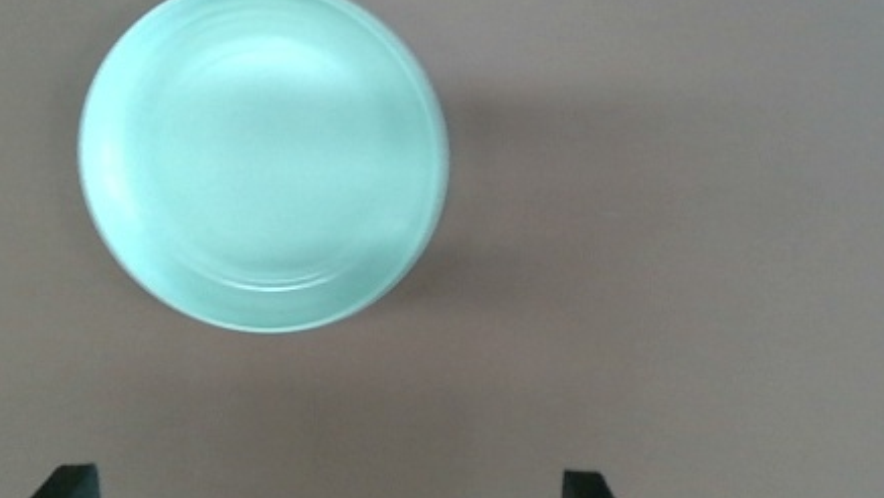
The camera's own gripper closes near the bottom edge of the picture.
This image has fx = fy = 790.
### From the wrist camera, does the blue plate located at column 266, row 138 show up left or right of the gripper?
Left.

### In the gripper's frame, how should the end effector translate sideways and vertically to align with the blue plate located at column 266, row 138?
6 centimeters to the left / 6 centimeters up.

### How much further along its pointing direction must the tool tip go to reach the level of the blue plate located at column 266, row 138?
29 centimeters.

